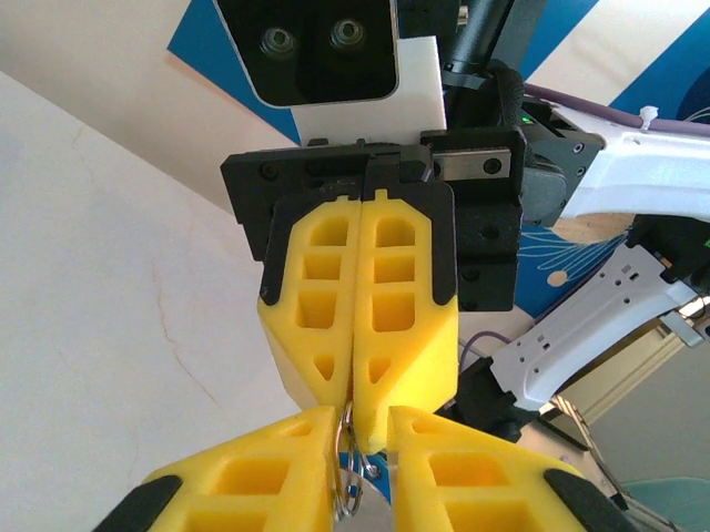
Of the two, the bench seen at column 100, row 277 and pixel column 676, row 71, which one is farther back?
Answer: pixel column 676, row 71
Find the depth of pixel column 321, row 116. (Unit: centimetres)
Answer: about 15.3 centimetres
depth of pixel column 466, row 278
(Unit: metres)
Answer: about 0.163 metres
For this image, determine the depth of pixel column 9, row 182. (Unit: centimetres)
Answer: about 42.1 centimetres
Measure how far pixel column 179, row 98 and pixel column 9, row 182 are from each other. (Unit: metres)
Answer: about 0.267 metres
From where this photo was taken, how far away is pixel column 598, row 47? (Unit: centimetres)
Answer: about 60.0 centimetres
